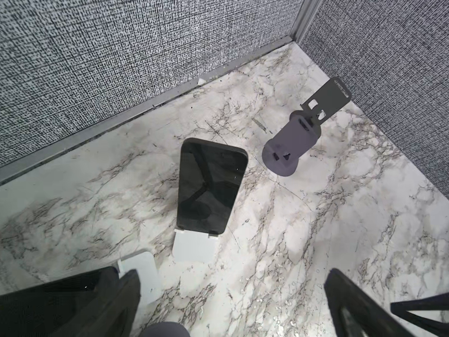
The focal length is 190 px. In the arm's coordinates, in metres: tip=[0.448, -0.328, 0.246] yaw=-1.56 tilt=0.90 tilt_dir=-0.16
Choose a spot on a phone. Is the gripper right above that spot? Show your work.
Phone: at (210, 187)
Spot straight below the gripper: (199, 268)
Error right in the image: about 0.000 m
Error up in the image: about 0.085 m
Image right, in the arm's axes = (cos(yaw), sin(yaw)) = (cos(-1.56), sin(-1.56)) = (0.011, -1.000)
Image up, in the arm's axes = (-sin(yaw), cos(yaw)) = (1.000, 0.011)
Move = error right * image right + error up * image up = 0.000 * (0.011, -1.000) + 0.085 * (1.000, 0.011) = (0.085, 0.001) m
New position = tip + move = (0.448, -0.328) + (0.085, 0.001) = (0.533, -0.327) m
Length of the move = sqrt(0.085^2 + 0.001^2) = 0.085 m
Lined up (within 0.02 m)? 0.085 >= 0.02, so no
